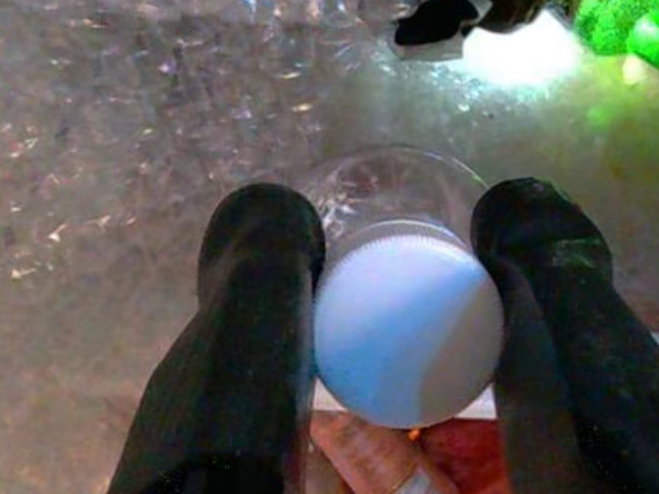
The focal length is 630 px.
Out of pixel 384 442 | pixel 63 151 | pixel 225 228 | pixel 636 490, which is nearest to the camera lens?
pixel 636 490

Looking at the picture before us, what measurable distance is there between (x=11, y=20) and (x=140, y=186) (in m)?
0.043

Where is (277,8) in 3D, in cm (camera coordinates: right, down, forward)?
(-0.8, -3.8, 9.6)

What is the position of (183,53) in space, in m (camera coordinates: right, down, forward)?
(-0.026, -0.034, 0.109)

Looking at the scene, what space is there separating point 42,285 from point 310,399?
0.079 m

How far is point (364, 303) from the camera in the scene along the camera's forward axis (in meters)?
0.083

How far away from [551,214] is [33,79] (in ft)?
0.289

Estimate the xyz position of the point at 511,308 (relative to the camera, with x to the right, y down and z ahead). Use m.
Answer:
(0.024, 0.008, 0.081)

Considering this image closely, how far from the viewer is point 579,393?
0.061 meters

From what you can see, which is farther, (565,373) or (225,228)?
(225,228)

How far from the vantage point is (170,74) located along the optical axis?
0.110m

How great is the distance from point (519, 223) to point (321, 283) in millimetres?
28

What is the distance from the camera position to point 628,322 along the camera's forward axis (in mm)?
68

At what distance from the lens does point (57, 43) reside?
4.14 inches

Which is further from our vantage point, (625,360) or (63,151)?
(63,151)

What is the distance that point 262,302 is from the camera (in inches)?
2.84

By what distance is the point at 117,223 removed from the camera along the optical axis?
12.1 centimetres

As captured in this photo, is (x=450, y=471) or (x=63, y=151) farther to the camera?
(x=450, y=471)

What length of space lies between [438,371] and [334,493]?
1.006ft

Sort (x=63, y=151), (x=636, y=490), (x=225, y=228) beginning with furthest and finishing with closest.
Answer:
(x=63, y=151)
(x=225, y=228)
(x=636, y=490)

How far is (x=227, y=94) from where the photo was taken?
119mm

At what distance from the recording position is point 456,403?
0.084 meters

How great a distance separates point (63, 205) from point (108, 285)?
1.8cm
